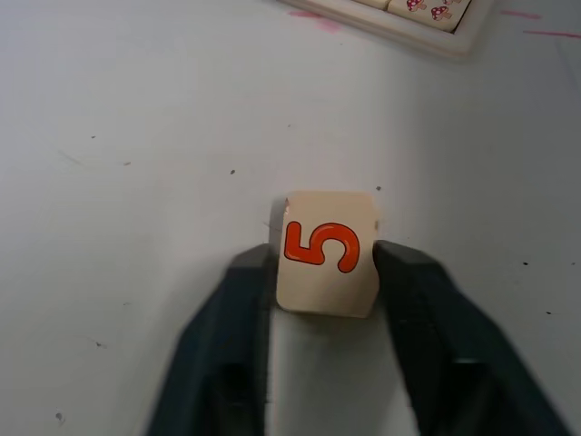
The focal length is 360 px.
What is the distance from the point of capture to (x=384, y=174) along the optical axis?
4.78 inches

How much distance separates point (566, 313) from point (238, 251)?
97 millimetres

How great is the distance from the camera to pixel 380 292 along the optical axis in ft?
0.328

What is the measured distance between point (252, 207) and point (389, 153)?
0.051 meters

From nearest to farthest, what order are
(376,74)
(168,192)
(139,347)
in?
(139,347), (168,192), (376,74)

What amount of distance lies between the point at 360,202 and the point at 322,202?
0.035ft

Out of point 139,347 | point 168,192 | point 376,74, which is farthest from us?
point 376,74

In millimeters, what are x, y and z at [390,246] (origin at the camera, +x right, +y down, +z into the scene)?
(26, 9, 95)

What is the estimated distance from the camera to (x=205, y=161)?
0.125 meters

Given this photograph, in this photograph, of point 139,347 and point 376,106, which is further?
point 376,106

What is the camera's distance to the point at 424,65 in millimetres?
143

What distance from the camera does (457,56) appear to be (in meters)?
0.146

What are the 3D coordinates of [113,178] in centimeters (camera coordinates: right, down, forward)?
(-6.1, -1.2, 12.3)

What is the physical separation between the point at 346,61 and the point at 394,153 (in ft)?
0.153

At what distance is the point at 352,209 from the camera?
101 millimetres

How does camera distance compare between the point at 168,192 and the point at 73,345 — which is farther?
the point at 168,192

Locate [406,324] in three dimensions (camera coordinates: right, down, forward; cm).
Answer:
(2.4, 2.4, 7.6)

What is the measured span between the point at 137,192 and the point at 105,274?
0.094ft

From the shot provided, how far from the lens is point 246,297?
0.071 meters

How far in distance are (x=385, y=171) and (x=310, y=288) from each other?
0.166ft

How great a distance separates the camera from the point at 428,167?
0.122 m

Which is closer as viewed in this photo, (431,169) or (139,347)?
(139,347)

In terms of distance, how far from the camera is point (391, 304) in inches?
3.37
